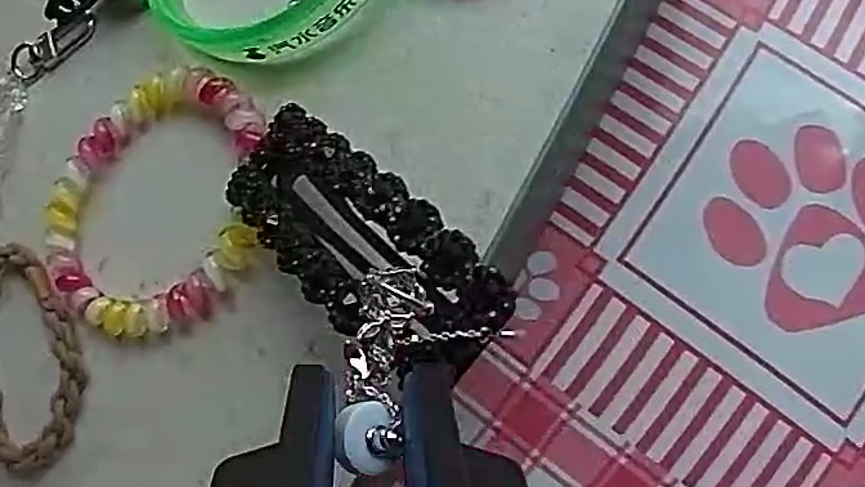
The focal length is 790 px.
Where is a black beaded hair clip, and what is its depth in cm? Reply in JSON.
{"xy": [393, 246], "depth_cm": 14.8}
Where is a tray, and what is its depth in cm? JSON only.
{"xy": [479, 101], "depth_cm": 18.4}
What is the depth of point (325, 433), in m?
0.101
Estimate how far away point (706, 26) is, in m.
0.172
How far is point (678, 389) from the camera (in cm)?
15.7
